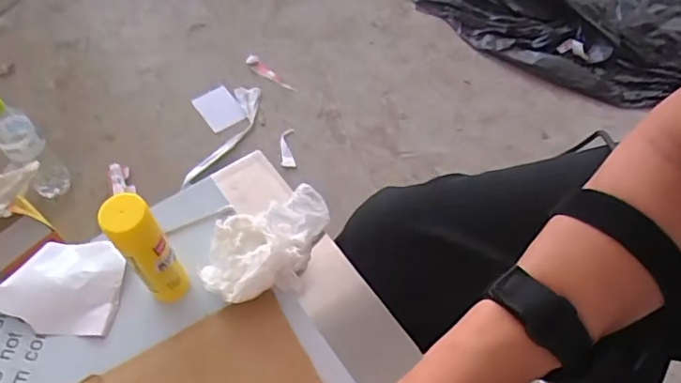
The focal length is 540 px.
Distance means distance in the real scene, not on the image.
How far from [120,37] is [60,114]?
30.2cm

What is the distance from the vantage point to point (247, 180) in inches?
18.83

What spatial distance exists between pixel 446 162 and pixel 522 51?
329 mm

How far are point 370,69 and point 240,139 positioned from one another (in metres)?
0.323

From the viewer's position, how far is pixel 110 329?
0.401m

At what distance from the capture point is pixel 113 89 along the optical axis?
1.150 meters

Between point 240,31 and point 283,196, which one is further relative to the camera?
point 240,31

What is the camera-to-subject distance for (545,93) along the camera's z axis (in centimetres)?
112.0

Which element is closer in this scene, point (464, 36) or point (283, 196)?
point (283, 196)

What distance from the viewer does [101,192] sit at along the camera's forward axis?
3.442ft

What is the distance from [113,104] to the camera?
1127mm

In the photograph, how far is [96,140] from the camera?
107.3 cm

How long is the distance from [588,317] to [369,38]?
41.37 inches

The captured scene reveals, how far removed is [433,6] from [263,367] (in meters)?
1.094

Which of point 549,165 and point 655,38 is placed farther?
point 655,38

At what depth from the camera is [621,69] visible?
3.744ft

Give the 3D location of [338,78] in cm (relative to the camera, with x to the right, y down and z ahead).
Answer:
(-0.5, -24.8, 117.8)

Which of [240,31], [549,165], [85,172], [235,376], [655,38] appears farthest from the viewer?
[240,31]

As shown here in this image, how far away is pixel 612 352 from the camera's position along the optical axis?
288 millimetres

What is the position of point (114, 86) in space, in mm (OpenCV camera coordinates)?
(-484, -224, 1153)

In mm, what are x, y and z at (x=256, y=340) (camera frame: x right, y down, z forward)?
(-61, 108, 392)

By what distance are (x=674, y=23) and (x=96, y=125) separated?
1.264 m

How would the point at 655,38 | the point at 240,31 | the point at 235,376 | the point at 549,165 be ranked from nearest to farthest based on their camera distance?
the point at 235,376
the point at 549,165
the point at 655,38
the point at 240,31
